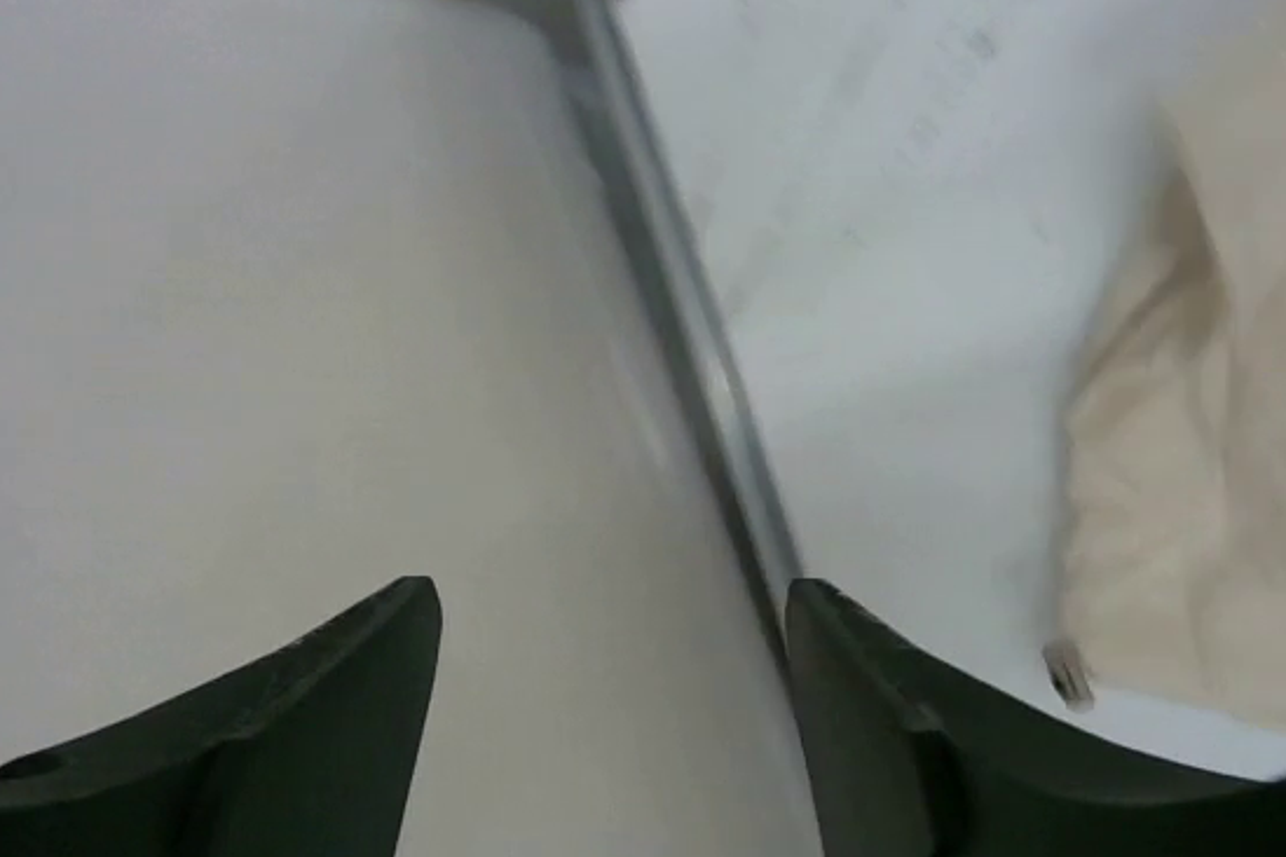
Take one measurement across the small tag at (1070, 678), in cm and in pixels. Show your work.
Actual size: about 2.6 cm
Edges: (1054, 638), (1083, 710)
Size in pixels = sqrt((1083 - 1054)^2 + (710 - 638)^2) = 78 px
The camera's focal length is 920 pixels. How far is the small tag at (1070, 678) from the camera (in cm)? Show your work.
Depth = focal length * actual size / size in pixels = 920 * 2.6 / 78 = 30.7 cm
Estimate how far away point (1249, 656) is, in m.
0.26
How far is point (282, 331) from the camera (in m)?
0.28
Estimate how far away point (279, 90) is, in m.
0.30
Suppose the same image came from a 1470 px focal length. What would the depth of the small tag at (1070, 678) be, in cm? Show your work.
Depth = focal length * actual size / size in pixels = 1470 * 2.6 / 78 = 49.0 cm
